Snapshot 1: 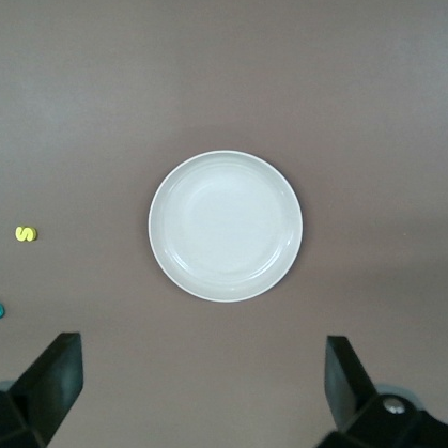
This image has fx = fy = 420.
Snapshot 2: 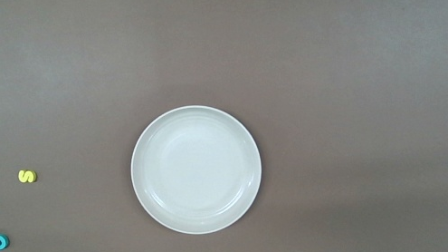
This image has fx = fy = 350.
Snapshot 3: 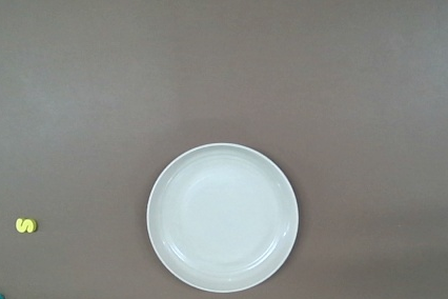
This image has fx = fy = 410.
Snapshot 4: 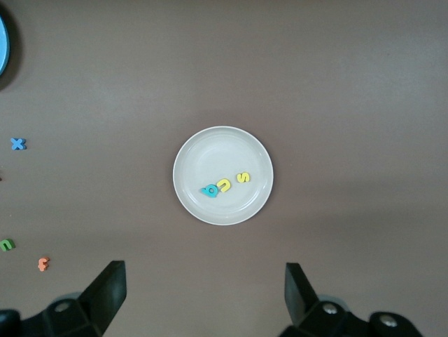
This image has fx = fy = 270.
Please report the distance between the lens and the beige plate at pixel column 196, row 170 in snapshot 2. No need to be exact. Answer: 55cm
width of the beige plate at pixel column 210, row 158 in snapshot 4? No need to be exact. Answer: 20cm
